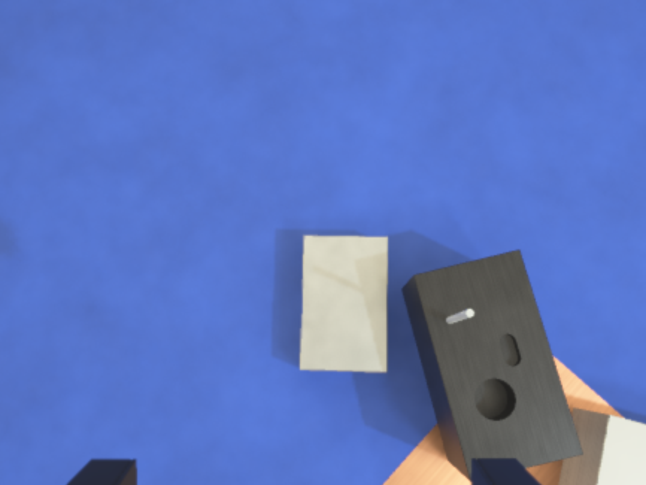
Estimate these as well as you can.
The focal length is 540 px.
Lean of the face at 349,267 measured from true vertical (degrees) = 90
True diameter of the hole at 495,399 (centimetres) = 2.5
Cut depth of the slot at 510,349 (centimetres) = 0.6
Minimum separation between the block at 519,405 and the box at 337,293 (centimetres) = 1.3
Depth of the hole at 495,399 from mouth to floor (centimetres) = 1.6
